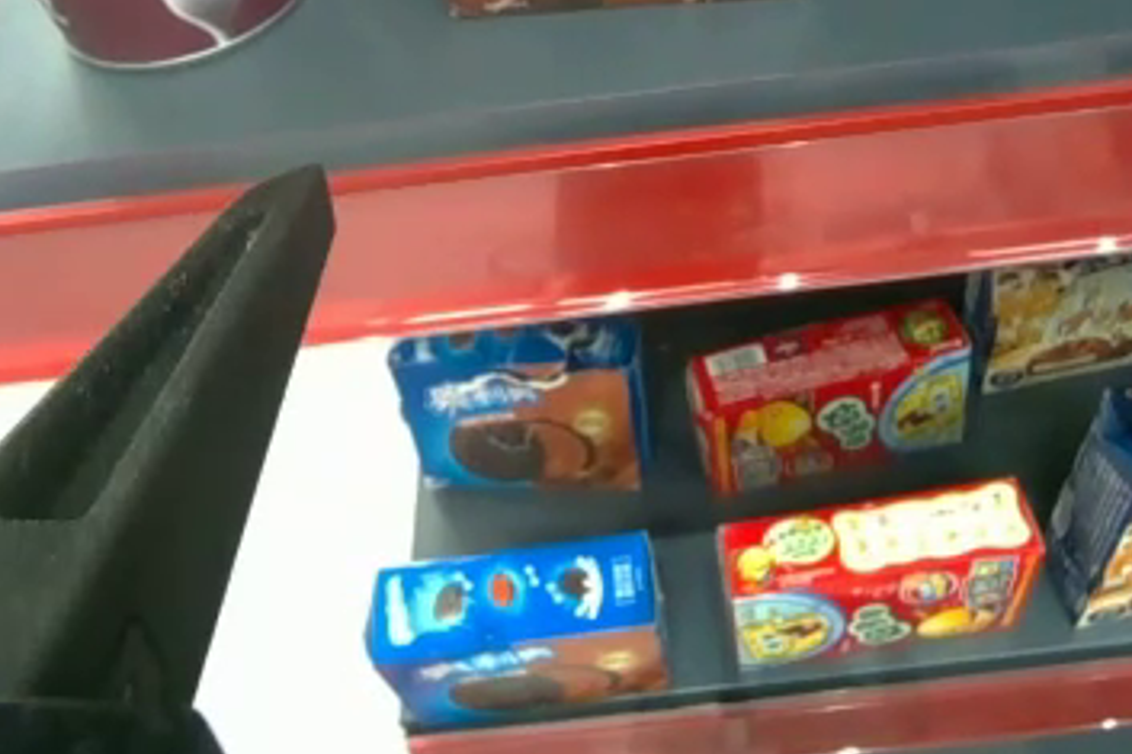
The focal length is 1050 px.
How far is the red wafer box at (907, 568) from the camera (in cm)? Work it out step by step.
True size ≈ 14.2 cm
Endpoints: (731, 598), (1044, 546)
Apparent size = √((1044 − 731)² + (598 − 546)²) = 317 px
Depth = focal length × true size ÷ apparent size = 1050 × 14.2 ÷ 317 = 47.0 cm
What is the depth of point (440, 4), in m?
0.252
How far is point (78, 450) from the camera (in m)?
0.085
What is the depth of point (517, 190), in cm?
22.6
